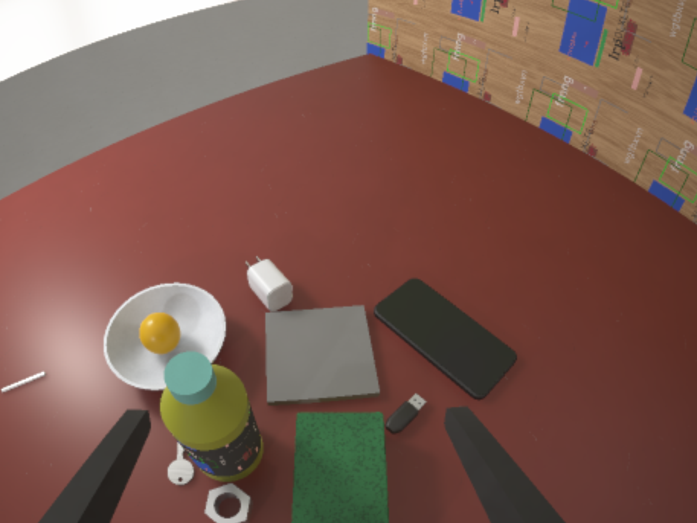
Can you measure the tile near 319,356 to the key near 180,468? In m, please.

0.159

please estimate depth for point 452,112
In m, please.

0.761

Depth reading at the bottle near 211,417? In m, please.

0.247

